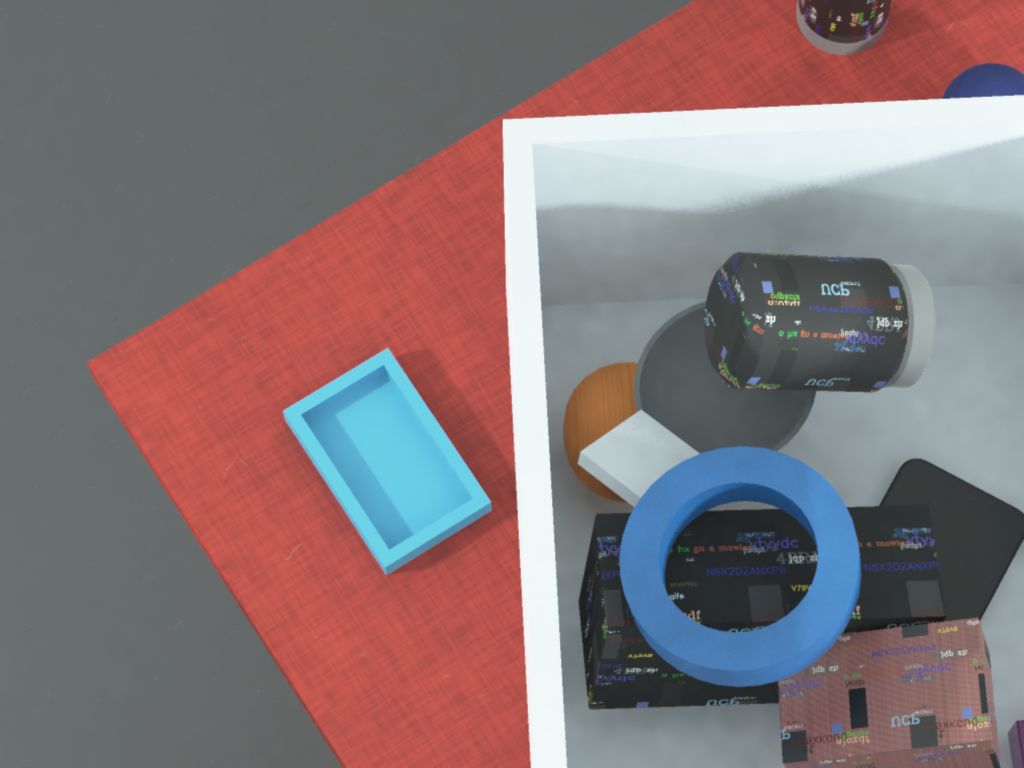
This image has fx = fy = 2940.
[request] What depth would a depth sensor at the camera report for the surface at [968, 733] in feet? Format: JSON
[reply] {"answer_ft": 4.6}
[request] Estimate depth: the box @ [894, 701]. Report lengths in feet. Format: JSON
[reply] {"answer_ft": 4.6}
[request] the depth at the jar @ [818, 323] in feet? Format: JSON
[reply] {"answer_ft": 4.7}
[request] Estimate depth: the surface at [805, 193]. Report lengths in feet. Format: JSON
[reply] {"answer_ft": 4.8}
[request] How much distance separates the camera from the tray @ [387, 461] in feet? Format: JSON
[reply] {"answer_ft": 5.2}
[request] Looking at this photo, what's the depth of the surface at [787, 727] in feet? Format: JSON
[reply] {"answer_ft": 4.7}
